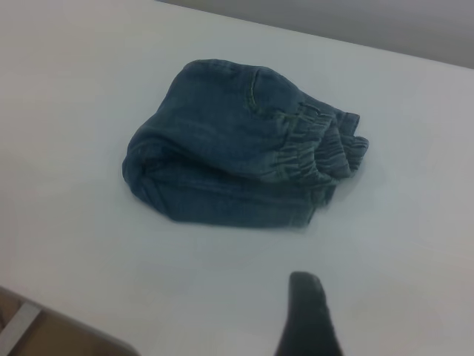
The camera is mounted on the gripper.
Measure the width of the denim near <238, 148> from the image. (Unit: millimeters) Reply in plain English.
Just about 241 mm.

